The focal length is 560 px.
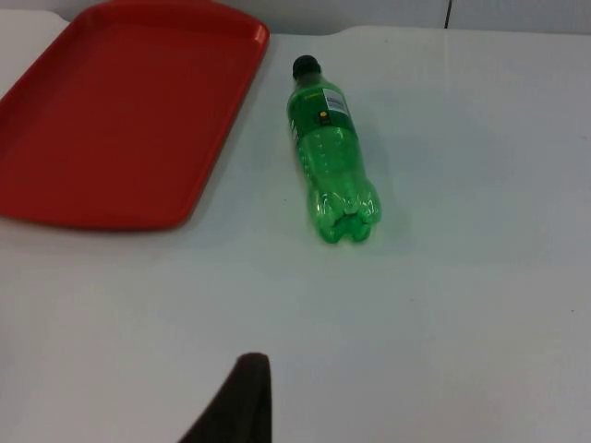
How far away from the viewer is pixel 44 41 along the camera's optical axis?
71.1 cm

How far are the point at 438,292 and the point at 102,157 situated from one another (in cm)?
35.3

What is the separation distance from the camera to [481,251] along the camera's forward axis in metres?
0.48

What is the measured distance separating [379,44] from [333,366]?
0.43 metres

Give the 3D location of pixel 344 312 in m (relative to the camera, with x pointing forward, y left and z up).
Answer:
(0.450, -0.040, -0.060)

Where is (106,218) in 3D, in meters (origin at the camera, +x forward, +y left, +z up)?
(0.513, 0.170, 0.018)

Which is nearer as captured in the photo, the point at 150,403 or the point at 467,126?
the point at 150,403

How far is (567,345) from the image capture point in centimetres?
42.6

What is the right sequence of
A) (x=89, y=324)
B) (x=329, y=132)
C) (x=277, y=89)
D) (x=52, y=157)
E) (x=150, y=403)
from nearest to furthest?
(x=150, y=403) → (x=89, y=324) → (x=329, y=132) → (x=52, y=157) → (x=277, y=89)

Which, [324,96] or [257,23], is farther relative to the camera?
[257,23]

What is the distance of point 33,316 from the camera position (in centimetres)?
45.7

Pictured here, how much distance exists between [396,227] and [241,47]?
1.083 ft

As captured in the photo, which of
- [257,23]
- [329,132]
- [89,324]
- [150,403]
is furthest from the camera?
[257,23]

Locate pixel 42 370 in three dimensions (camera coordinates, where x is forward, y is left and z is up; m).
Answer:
(0.425, 0.188, -0.100)

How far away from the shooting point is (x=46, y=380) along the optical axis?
16.55 inches

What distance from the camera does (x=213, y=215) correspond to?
0.52m

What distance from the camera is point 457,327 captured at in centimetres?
43.9

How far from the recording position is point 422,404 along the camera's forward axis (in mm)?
400

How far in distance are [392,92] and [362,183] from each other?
19.4 centimetres

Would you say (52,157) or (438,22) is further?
(438,22)

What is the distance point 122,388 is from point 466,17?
22.60 inches

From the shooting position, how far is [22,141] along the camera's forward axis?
590 millimetres

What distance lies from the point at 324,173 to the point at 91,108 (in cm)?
29.5
